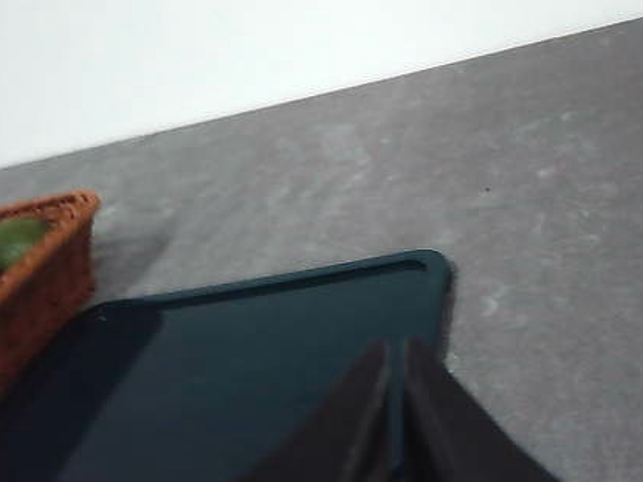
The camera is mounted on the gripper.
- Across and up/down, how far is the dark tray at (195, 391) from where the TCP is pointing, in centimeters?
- You'd go 10.4 cm to the left and 16.0 cm down.
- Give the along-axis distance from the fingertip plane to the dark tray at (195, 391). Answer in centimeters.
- 20.5 cm forward.
